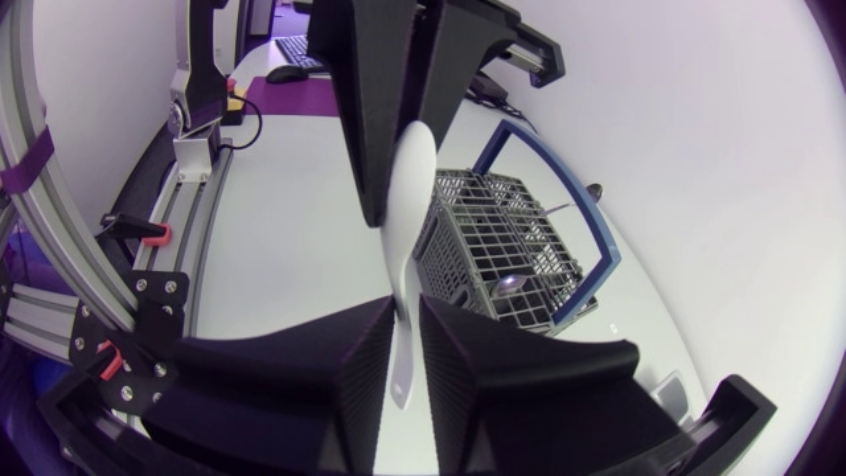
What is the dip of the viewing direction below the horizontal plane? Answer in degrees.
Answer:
45 deg
